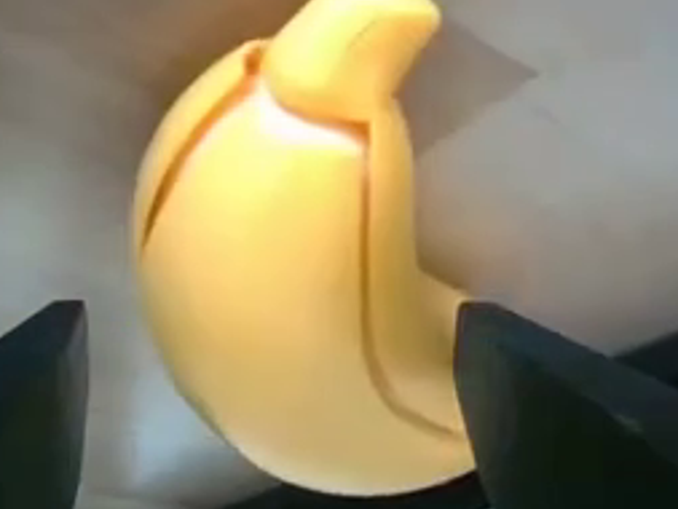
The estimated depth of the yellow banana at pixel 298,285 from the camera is 10 cm.
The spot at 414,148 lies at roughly 11 cm from the camera.
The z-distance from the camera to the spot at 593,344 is 17 cm.
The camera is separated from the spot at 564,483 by 9 cm.
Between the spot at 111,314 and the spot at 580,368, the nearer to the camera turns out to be the spot at 580,368.
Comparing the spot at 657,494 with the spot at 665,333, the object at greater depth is the spot at 665,333.
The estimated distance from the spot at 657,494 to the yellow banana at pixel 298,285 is 4 cm.
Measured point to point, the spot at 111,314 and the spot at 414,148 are 6 cm apart.
